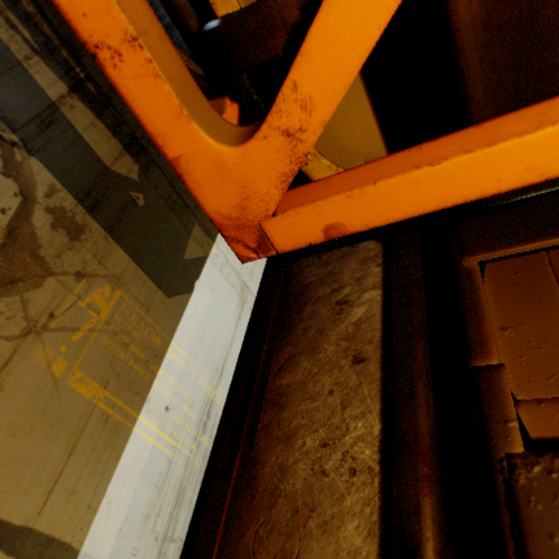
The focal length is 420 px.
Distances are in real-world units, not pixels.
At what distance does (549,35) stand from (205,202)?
68cm

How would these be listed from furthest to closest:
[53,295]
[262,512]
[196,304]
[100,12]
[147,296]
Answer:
1. [196,304]
2. [147,296]
3. [53,295]
4. [262,512]
5. [100,12]

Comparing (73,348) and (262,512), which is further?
(73,348)

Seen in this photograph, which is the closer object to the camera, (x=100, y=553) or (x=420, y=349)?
(x=420, y=349)

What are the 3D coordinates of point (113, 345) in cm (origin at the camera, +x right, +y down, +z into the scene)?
(-141, 57, 351)

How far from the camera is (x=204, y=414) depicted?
14.2 ft

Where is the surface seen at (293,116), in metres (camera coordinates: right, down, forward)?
(0.03, -0.29, 0.75)

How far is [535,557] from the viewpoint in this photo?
68 cm

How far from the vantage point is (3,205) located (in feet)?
9.66

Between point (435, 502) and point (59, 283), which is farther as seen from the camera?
point (59, 283)

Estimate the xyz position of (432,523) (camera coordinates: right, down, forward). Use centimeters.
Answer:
(30, 48, 81)

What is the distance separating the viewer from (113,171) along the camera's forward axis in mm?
3953

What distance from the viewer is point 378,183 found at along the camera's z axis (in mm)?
815

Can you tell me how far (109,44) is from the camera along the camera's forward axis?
717mm

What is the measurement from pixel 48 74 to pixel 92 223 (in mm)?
1294

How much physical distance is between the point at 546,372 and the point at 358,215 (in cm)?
66

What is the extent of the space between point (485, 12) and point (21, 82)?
3700 millimetres

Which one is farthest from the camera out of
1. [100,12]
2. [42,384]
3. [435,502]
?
[42,384]

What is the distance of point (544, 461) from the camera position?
0.76 m

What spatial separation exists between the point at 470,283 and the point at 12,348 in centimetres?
288

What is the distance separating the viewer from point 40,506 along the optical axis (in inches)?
107

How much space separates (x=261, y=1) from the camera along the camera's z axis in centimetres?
80

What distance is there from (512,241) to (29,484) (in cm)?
310
